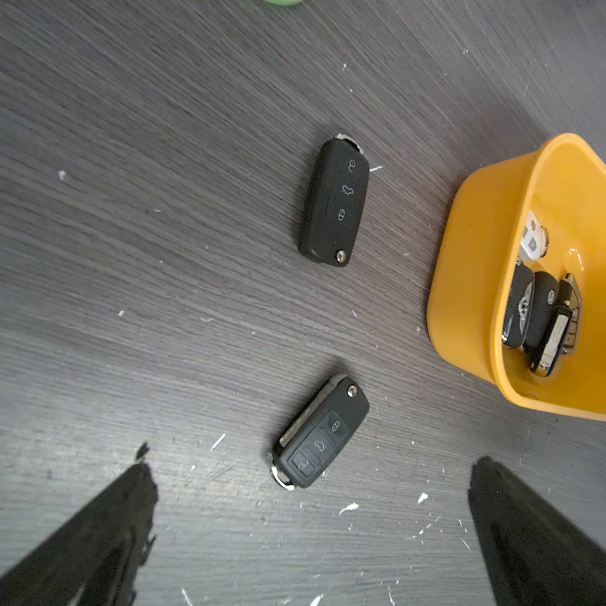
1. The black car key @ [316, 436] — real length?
My estimate is 7.0 cm.
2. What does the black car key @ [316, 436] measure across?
My estimate is 3.2 cm.
